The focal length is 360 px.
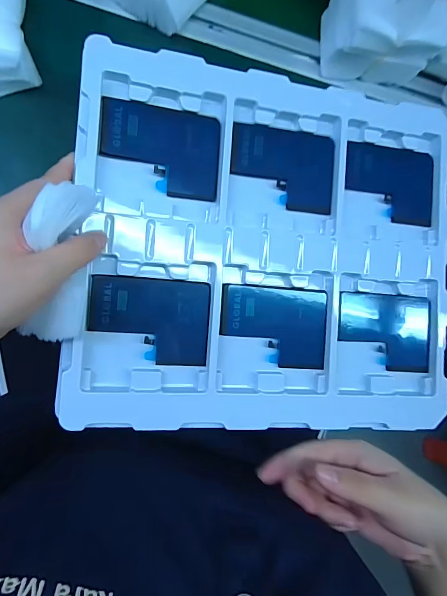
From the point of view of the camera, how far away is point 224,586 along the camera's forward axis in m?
0.198

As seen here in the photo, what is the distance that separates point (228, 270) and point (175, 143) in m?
0.107

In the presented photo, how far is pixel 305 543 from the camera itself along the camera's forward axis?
25.1 cm

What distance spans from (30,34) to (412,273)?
1.288ft

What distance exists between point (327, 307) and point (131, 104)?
22.3 centimetres

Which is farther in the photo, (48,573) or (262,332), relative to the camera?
(262,332)

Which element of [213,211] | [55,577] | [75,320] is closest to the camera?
[55,577]

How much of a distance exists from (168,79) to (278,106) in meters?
0.090

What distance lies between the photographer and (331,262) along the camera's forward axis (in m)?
0.307

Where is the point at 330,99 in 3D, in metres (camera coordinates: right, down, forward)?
(0.088, -0.168, 0.304)

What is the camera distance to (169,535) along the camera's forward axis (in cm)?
21.8

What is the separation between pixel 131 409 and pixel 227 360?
0.082 m

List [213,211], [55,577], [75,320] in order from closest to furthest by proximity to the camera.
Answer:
[55,577], [75,320], [213,211]

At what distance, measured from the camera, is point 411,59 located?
35.6 centimetres

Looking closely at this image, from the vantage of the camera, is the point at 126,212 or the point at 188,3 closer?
the point at 126,212

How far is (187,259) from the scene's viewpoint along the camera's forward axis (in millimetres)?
276

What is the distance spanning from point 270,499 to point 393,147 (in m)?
0.309

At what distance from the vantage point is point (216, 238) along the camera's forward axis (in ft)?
0.921

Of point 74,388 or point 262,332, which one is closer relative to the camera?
point 74,388

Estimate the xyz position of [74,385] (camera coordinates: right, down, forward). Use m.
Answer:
(-0.107, 0.062, 0.255)

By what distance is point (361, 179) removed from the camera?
319mm

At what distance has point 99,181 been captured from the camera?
0.252 metres

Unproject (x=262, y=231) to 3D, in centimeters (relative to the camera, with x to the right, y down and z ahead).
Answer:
(3.1, -5.4, 29.2)
